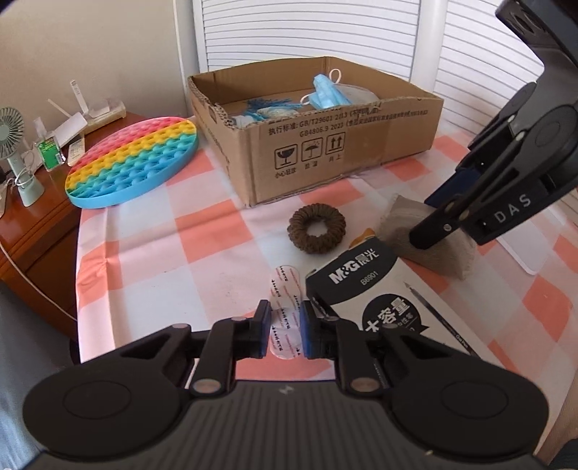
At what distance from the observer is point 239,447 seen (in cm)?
4.0

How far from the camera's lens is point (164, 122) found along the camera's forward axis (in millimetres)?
344

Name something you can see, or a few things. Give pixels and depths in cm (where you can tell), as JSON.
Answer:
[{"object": "window blinds", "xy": [306, 32]}, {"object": "checked tablecloth", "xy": [213, 231], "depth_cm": 21.8}, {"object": "cardboard box", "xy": [324, 152], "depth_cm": 22.3}]

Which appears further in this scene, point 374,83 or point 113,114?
point 113,114

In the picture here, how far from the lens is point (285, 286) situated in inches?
6.84

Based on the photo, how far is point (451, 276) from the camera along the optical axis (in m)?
0.182

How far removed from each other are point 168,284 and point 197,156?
0.181 m

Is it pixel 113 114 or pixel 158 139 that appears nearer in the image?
pixel 158 139

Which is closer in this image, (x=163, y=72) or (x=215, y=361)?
(x=215, y=361)

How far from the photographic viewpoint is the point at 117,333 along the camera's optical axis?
0.154 metres

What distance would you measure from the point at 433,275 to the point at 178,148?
11.65 inches

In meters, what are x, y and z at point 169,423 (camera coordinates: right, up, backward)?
(-0.025, -0.038, -0.044)

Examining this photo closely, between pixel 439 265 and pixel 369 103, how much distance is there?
14.9 centimetres

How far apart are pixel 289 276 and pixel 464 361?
130mm

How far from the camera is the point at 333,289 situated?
0.515 feet

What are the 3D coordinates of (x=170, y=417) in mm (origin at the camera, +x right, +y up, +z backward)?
(-25, -38, -46)

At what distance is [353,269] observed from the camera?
0.165 metres

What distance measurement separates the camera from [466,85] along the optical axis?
353 mm
